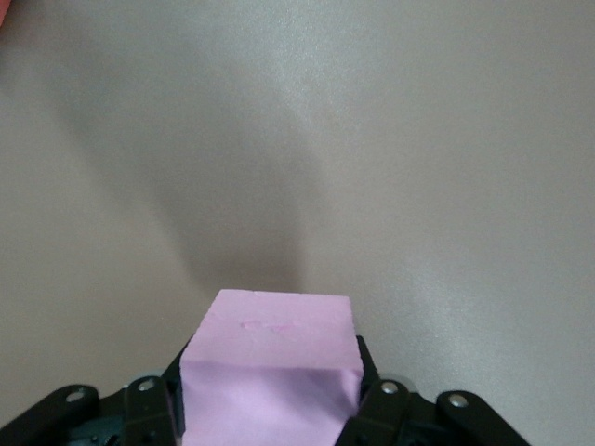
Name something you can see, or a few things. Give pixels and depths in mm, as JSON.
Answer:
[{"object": "pink block", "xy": [278, 325], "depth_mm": 140}]

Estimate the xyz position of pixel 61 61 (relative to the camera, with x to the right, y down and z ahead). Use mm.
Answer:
(-156, -108, 234)

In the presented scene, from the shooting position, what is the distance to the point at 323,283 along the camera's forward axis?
0.242m

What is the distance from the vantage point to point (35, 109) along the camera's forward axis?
0.239 meters

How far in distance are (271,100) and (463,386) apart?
0.757ft

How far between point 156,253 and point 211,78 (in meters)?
0.122

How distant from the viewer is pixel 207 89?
0.230 metres

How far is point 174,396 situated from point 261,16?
21.4 centimetres

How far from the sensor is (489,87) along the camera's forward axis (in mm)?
218

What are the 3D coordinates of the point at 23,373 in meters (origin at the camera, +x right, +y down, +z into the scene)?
(-0.207, 0.109, 0.267)

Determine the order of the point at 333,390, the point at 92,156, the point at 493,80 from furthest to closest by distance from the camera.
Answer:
the point at 92,156 → the point at 493,80 → the point at 333,390

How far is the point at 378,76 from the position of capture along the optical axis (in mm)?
222

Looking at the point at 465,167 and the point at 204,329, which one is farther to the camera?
the point at 465,167

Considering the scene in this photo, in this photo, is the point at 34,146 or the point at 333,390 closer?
the point at 333,390

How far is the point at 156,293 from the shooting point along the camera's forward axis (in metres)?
0.251

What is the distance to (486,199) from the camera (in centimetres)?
22.7

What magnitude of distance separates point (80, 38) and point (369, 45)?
0.185 m

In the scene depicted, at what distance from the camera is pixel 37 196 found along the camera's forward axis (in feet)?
0.813
